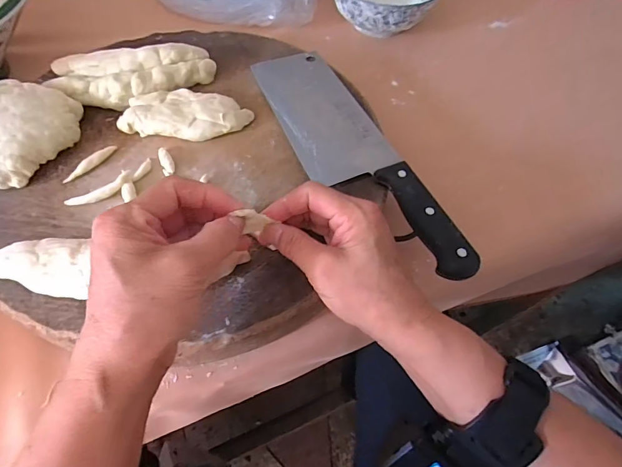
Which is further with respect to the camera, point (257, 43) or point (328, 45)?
point (328, 45)

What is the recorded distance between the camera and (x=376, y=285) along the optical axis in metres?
0.23

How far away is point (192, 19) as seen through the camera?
0.52 metres

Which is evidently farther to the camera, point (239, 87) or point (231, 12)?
point (231, 12)

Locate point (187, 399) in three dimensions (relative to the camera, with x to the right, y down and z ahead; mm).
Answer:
(-89, 120, 290)

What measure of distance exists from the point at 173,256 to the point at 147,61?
26.8cm

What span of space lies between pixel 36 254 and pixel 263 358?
0.17 meters

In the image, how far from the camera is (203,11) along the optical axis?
19.73 inches

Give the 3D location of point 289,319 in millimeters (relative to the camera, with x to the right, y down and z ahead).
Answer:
(-15, 62, 287)

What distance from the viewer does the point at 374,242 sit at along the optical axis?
239 millimetres

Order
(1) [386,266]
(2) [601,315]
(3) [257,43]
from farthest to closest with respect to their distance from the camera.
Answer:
(2) [601,315] → (3) [257,43] → (1) [386,266]

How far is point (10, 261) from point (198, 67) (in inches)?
9.41

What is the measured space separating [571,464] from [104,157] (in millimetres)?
396

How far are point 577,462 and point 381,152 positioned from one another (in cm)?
25.0

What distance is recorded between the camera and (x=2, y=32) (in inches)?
14.79

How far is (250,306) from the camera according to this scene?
0.929ft

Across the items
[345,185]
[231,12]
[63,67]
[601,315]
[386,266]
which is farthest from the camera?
[601,315]

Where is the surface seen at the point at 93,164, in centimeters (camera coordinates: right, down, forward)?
(-18.4, -5.9, 34.2)

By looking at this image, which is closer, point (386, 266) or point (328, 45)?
point (386, 266)

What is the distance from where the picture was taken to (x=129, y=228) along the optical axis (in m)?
0.20

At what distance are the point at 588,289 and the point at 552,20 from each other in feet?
2.80

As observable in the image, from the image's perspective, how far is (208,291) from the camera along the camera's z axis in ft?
0.95

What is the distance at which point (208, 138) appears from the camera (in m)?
0.36
